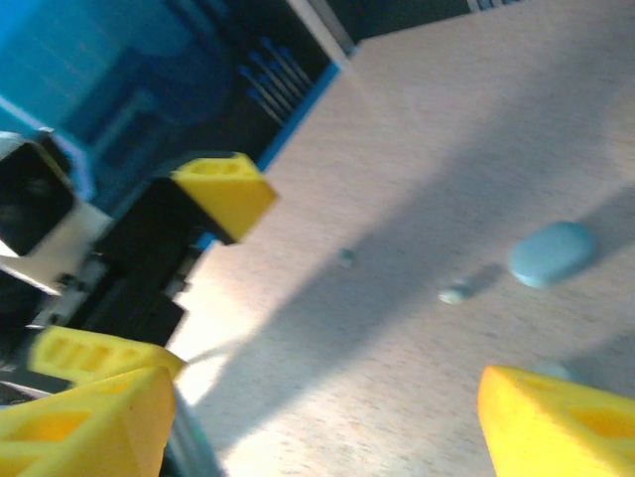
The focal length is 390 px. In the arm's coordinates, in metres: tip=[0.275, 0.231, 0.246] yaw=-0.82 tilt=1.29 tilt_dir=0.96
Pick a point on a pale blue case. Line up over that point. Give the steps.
Pale blue case: pixel (552, 253)
Where the gripper would land: below the picture
Gap right in the picture ~ 0.065 m
Gap up in the picture ~ 0.157 m
Picture right, in the arm's axes = (cos(yaw), sin(yaw)) = (cos(-0.82), sin(-0.82)) = (0.682, -0.731)
Picture up, in the arm's axes = (-sin(yaw), cos(yaw)) = (0.731, 0.682)
Move = gap right * picture right + gap up * picture up = 0.065 * (0.682, -0.731) + 0.157 * (0.731, 0.682) = (0.159, 0.060) m
Target = tip + move = (0.275, 0.231) + (0.159, 0.060) = (0.434, 0.291) m
Length of the move = sqrt(0.159**2 + 0.060**2) = 0.170 m
Lined up already (within 0.02 m)? 0.170 >= 0.02, so no
